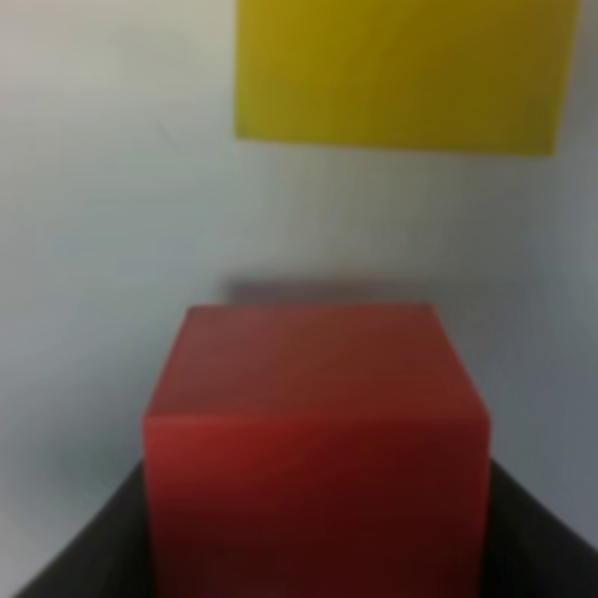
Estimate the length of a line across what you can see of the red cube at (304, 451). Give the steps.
Actual size ~ 4.3 cm
Opposite edges: (145, 451), (487, 451)
Apparent size = 487 - 145 = 342 px
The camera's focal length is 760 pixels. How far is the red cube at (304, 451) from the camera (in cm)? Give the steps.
Distance from the camera = focal length * actual size / apparent size = 760 * 4.3 / 342 = 9.6 cm
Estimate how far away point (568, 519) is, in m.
0.093
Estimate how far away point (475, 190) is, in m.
0.133
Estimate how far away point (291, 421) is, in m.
0.096
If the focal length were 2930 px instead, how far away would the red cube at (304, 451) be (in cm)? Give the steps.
Distance from the camera = focal length * actual size / apparent size = 2930 * 4.3 / 342 = 36.8 cm
